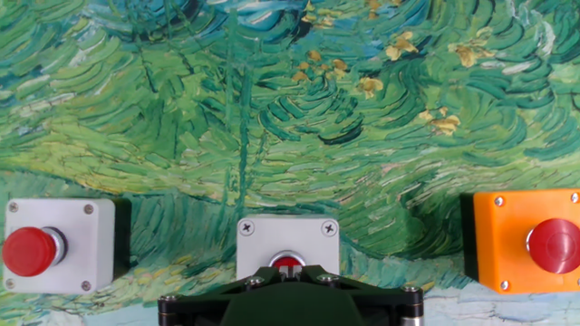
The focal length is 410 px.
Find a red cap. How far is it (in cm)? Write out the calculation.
Location: (29, 249)
Endpoints: (17, 274), (40, 229)
Size in pixels = sqrt((40 - 17)^2 + (274 - 229)^2) = 51 px
Physical size: about 3.4 cm
Distance = focal length * physical size / size in pixels = 410 * 3.4 / 51 = 27.3 cm
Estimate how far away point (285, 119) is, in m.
0.381
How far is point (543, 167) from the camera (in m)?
0.377
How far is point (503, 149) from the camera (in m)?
0.378
